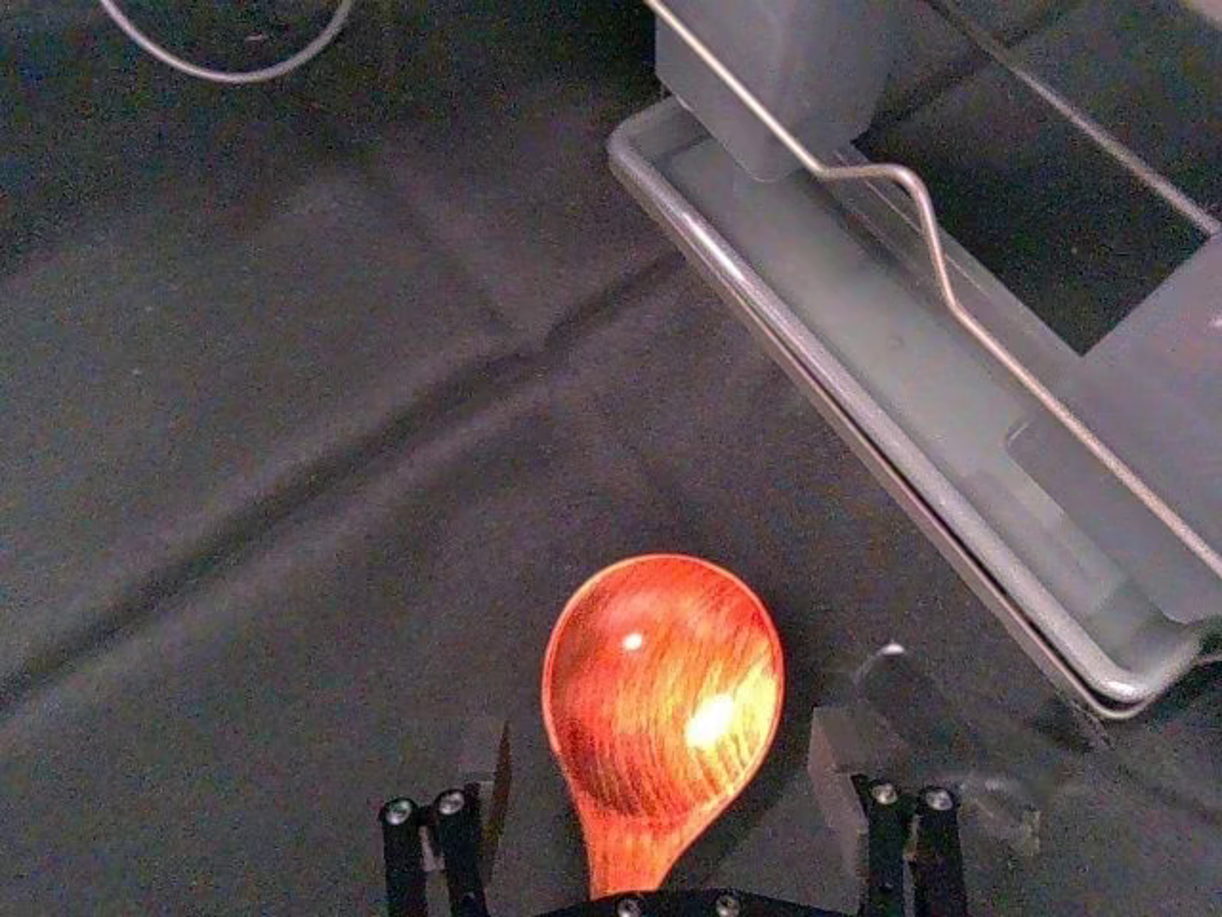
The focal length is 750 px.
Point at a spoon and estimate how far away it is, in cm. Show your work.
Location: (663, 669)
Endpoints: (629, 561), (702, 832)
Span in the image = sqrt((702 - 629)^2 + (832 - 561)^2) = 281 px
Real span ≈ 7.0 cm
Depth = focal length * real span / span in the image = 750 * 7.0 / 281 = 18.7 cm
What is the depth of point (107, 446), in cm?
24.5
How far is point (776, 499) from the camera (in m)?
0.232
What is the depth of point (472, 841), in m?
0.126
